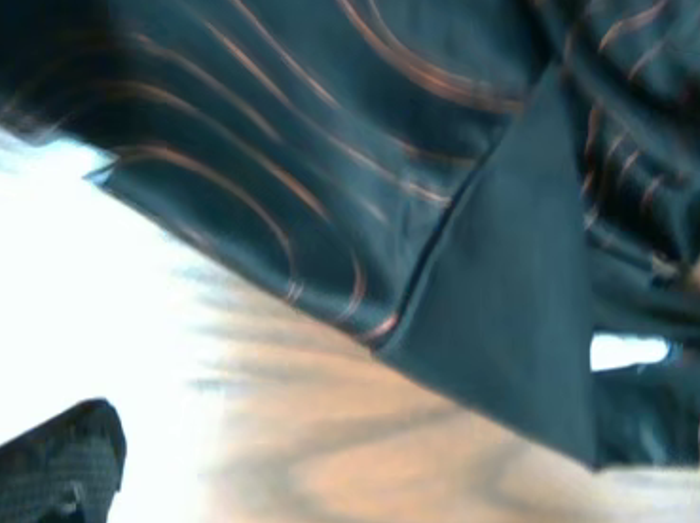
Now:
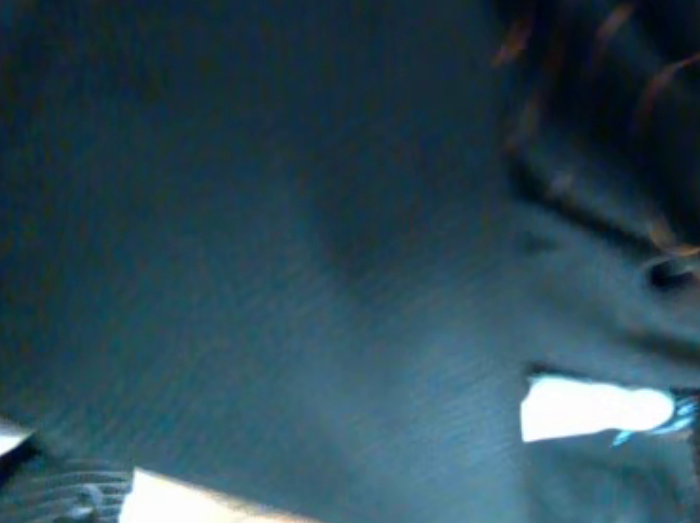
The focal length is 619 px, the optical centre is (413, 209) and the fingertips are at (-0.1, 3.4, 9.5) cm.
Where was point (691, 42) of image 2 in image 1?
[662, 168]
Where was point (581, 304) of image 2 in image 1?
[619, 295]
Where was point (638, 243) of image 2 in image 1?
[646, 264]
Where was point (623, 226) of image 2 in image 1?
[638, 257]
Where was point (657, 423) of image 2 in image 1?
[660, 359]
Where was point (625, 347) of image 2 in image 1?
[642, 316]
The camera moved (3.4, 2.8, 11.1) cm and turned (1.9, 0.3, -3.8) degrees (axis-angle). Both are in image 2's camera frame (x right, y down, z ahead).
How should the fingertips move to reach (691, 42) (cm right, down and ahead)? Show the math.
In image 1: (662, 168)
Lens distortion: small
With the camera's turn undone = (662, 168) rotated by (-1.9, -0.3, 3.8) degrees = (659, 205)
Shift in y = 205 - 42 = 163 px
Pixels from centre = 205 - 209 = -4 px
Depth = (focal length × move down - pixels from centre × move ahead) / shift = (619 × 2.8 - (-4) × 11.1) / 163 = (1733.2 - (-44.4)) / 163 = 1777.6 / 163 = 10.9 cm
Right of the camera = (x - centre x) × depth / focal length = (691 - 413) × 10.9 / 619 = 4.9 cm
Down from the camera = (y - centre y) × depth / focal length = (42 - 209) × 10.9 / 619 = -2.9 cm
Offset = (right, down, depth) - fingertips = (4.9, -2.9, 10.9) - (-0.1, 3.4, 9.5) = (5.0, -6.3, 1.4) cm
Between the fingers? no
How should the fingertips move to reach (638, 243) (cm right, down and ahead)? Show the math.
In image 1: (646, 264)
Lens distortion: small
With the camera's turn undone = (646, 264) rotated by (-1.9, -0.3, 3.8) degrees = (638, 300)
Shift in y = 300 - 243 = 57 px
Pixels from centre = 300 - 209 = 91 px
Depth = (focal length × move down - pixels from centre × move ahead) / shift = (619 × 2.8 - 91 × 11.1) / 57 = (1733.2 - 1010.1) / 57 = 723.1 / 57 = 12.7 cm
Right of the camera = (x - centre x) × depth / focal length = (638 - 413) × 12.7 / 619 = 4.6 cm
Down from the camera = (y - centre y) × depth / focal length = (243 - 209) × 12.7 / 619 = 0.7 cm
Offset = (right, down, depth) - fingertips = (4.6, 0.7, 12.7) - (-0.1, 3.4, 9.5) = (4.7, -2.7, 3.2) cm
Between the fingers? no
